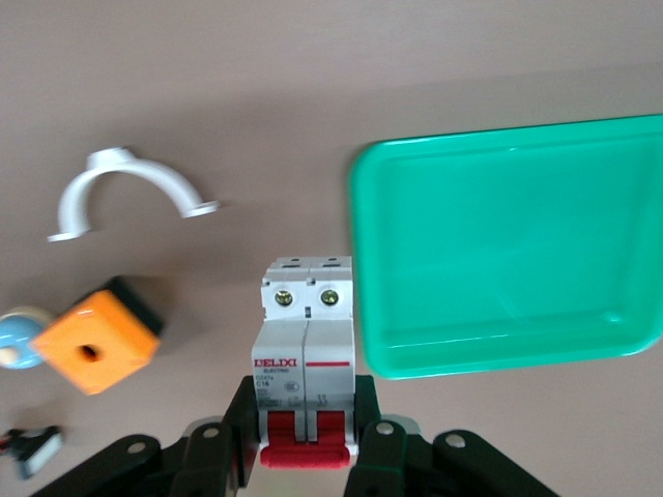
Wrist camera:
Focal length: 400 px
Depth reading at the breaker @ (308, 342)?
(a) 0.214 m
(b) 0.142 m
(b)
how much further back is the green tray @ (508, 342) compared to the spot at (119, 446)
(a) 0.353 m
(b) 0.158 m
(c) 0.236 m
(a)
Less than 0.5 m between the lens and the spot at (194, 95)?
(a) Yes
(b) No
(a)
